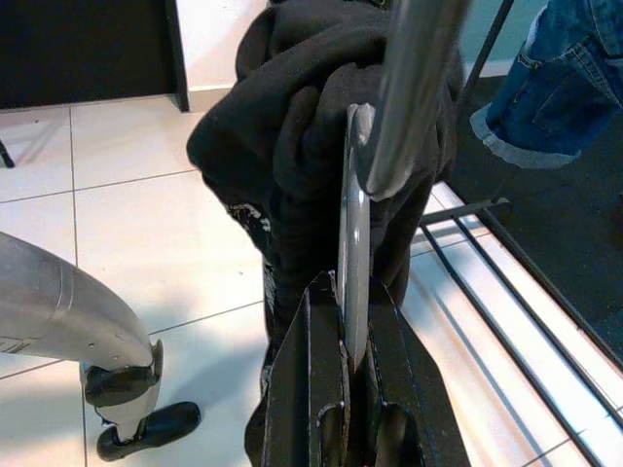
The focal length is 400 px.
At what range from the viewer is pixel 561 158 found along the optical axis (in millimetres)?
542

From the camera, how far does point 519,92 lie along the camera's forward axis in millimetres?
495

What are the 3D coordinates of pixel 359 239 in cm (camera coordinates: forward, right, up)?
(7.8, 1.0, -0.2)

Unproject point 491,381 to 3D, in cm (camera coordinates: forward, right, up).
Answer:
(88.8, 40.6, -34.5)

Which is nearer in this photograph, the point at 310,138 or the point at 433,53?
the point at 433,53

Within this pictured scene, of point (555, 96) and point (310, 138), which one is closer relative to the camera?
point (310, 138)

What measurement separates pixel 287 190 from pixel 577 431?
1.02 meters

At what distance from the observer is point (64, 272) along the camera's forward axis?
1.206ft

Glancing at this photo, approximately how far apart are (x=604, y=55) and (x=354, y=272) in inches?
19.21

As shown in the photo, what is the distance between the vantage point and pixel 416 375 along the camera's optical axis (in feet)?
0.23

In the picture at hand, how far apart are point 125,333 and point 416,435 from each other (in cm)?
44.4

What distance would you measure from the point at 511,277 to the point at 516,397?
0.35 metres

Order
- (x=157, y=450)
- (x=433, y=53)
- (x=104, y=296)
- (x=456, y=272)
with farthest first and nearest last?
1. (x=456, y=272)
2. (x=157, y=450)
3. (x=104, y=296)
4. (x=433, y=53)

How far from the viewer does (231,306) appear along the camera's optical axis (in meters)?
0.95

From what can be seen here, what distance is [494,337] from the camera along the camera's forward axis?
968mm

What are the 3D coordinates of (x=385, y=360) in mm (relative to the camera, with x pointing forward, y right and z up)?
(71, 14, -24)

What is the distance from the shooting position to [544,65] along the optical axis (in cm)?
45.8

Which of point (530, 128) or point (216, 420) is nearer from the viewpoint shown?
point (530, 128)

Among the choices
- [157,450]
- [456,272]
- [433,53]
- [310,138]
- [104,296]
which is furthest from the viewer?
[456,272]

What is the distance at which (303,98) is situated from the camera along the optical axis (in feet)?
0.37

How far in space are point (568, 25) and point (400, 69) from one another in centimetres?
47.9

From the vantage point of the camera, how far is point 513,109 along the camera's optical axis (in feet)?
1.68

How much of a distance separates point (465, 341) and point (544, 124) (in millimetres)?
608
